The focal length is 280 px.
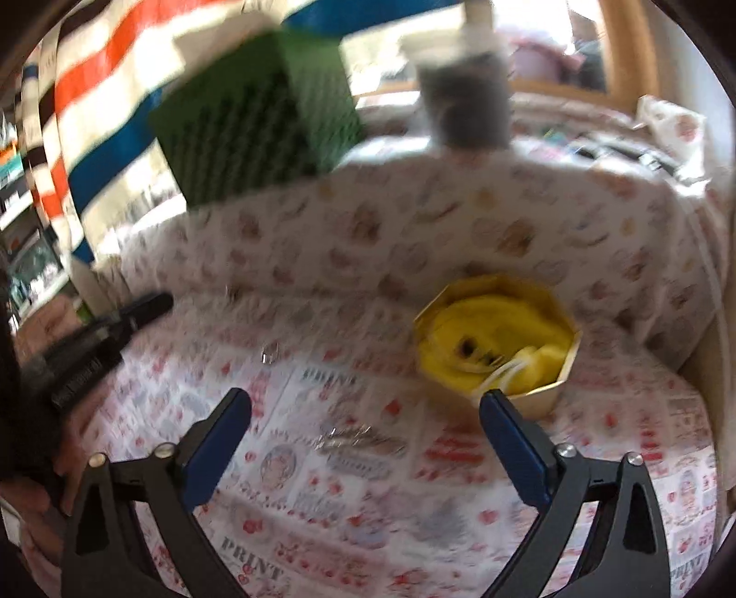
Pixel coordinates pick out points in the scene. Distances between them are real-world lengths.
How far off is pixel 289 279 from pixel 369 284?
0.326ft

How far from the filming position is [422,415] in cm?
19.1

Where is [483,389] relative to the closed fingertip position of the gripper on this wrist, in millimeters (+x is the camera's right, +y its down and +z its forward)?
(63, 7, 12)

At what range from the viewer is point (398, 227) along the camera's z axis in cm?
23.4

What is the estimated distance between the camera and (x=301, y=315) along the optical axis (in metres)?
0.303

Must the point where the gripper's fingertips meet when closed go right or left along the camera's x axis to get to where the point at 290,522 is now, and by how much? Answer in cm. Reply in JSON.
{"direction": "left", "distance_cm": 5.1}

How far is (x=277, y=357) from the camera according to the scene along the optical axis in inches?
10.37

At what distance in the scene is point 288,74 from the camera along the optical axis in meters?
0.139

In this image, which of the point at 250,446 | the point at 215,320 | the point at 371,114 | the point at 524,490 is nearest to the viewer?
the point at 524,490

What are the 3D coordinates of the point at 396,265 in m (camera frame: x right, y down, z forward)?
(0.028, -0.043, 0.263)

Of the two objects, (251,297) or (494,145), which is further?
(251,297)

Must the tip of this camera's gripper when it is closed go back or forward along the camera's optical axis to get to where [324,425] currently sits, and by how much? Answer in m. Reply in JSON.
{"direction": "forward", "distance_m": 0.070}

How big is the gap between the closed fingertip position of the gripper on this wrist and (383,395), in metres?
0.086

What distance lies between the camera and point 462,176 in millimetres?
184

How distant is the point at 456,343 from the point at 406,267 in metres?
0.089

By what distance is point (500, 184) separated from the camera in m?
0.176

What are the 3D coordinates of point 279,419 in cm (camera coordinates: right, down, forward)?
(-7.1, 8.9, 21.1)

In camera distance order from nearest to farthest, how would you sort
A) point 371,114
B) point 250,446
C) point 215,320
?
point 250,446 < point 371,114 < point 215,320

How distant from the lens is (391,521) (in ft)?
0.445

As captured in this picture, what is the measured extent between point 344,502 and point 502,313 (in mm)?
186

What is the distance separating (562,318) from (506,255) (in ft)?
0.244

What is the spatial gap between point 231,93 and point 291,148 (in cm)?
7.3

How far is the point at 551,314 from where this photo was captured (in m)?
0.191

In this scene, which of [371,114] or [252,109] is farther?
[371,114]

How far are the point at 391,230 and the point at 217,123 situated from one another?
0.182 m

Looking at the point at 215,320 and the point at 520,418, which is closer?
the point at 520,418

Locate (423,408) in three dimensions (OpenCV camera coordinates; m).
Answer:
(0.042, 0.071, 0.194)
